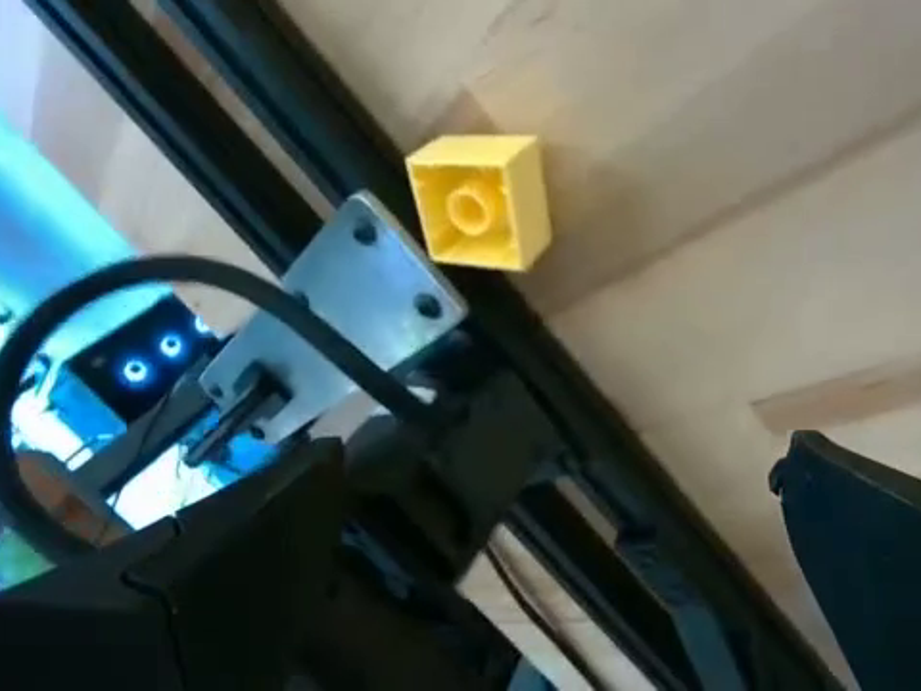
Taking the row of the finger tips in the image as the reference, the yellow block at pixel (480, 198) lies above it.
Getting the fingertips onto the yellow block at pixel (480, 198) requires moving 1.6 cm left, 3.7 cm up and 7.3 cm forward.
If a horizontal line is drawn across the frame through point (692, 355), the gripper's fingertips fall below it.
